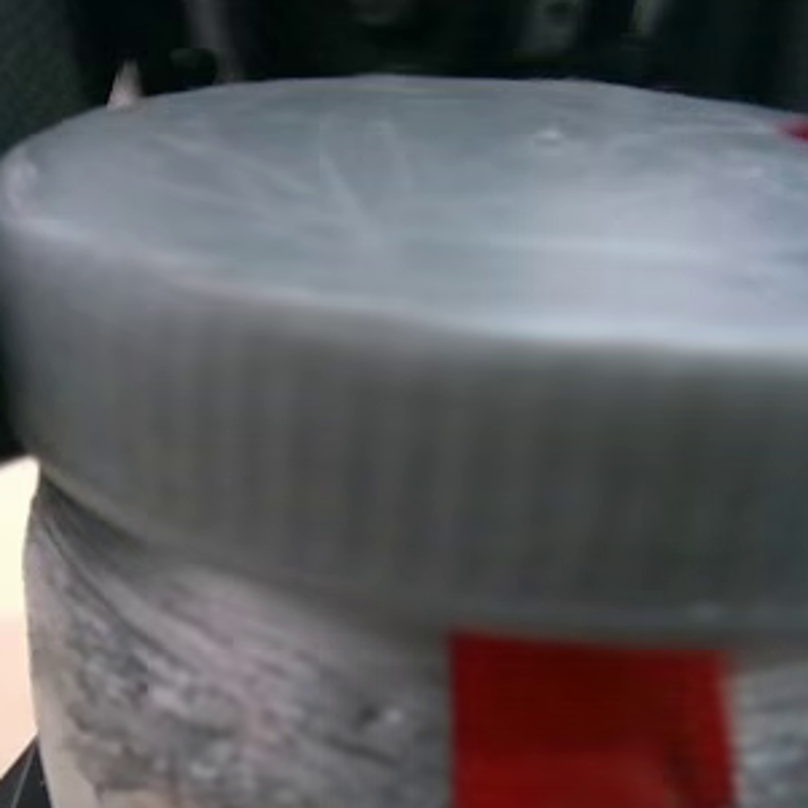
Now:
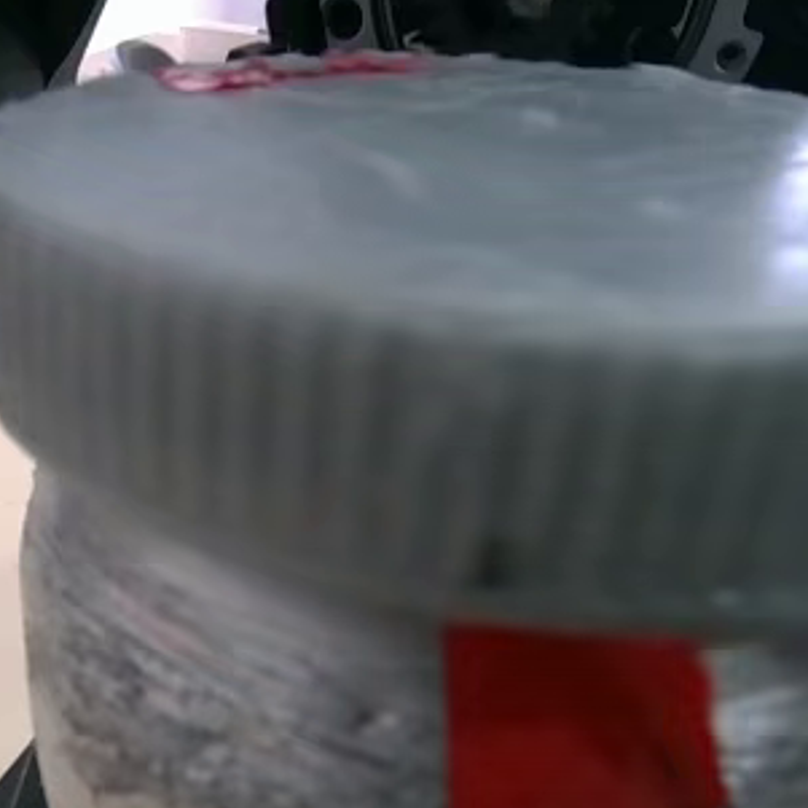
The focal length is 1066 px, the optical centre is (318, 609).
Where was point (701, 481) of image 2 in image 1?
moved
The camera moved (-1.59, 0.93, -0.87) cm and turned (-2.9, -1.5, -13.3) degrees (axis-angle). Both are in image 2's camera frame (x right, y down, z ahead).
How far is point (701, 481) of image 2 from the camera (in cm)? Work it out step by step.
In image 1: it moved, so can't triangulate
Depth: about 5.4 cm
